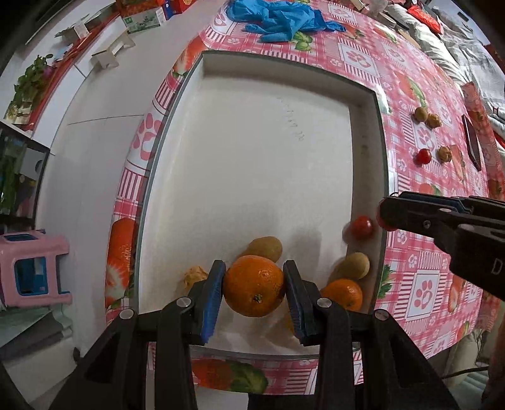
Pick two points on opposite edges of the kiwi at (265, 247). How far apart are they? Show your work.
Physical size ~ 3.0 cm
Opposite edges: (247, 245), (282, 250)
Size in pixels = sqrt((282 - 247)**2 + (250 - 245)**2) = 35 px
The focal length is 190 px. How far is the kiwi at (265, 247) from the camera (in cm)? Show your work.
Distance = focal length * physical size / size in pixels = 190 * 3.0 / 35 = 16.3 cm
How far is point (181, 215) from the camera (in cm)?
16.9
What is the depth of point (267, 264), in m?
0.11
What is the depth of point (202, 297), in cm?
8.2
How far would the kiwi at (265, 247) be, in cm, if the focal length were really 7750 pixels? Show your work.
Distance = focal length * physical size / size in pixels = 7750 * 3.0 / 35 = 664.3 cm
